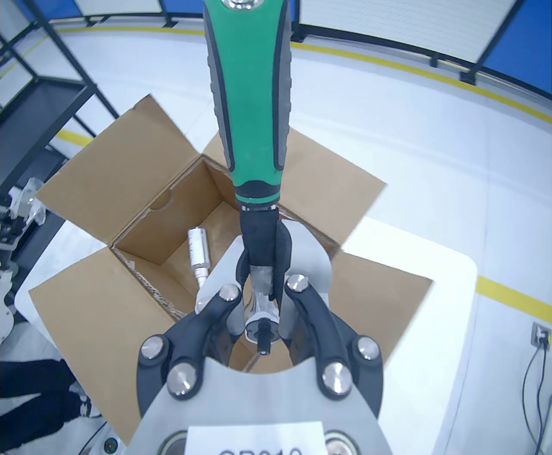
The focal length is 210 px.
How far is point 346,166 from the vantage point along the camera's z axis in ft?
1.073

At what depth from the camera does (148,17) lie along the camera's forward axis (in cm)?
218.8

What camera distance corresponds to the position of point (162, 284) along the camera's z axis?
1.231ft

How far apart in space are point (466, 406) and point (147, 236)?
52.08 inches

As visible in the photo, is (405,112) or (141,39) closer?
(405,112)

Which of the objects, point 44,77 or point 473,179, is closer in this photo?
point 44,77

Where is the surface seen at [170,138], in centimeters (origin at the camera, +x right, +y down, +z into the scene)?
(-16.7, -16.9, 36.2)

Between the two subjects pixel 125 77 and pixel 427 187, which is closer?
pixel 427 187

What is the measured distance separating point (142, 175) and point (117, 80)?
2.268m

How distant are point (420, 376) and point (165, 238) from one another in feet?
1.860

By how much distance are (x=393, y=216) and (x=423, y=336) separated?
89.7cm

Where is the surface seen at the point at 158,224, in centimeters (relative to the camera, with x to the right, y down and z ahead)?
(-21.0, -2.0, 41.1)

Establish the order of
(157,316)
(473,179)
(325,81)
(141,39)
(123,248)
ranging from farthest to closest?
(141,39) > (325,81) > (473,179) > (123,248) > (157,316)

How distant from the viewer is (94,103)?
173.2 centimetres

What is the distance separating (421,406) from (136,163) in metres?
0.661

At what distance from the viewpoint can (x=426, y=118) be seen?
1.374 meters

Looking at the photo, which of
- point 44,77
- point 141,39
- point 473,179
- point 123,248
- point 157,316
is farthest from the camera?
point 141,39

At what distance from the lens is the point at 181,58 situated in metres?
1.836

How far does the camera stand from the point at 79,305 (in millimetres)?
297

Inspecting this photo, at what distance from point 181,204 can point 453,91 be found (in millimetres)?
2217

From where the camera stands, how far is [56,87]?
0.661 meters

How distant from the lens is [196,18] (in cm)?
205.3

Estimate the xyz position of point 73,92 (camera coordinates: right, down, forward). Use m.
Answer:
(-0.628, -0.474, 0.633)
